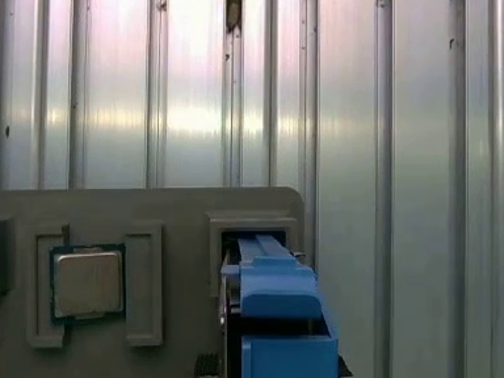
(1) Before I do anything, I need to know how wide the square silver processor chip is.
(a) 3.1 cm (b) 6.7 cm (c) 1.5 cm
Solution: (a)
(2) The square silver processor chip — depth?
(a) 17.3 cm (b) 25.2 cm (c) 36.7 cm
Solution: (b)
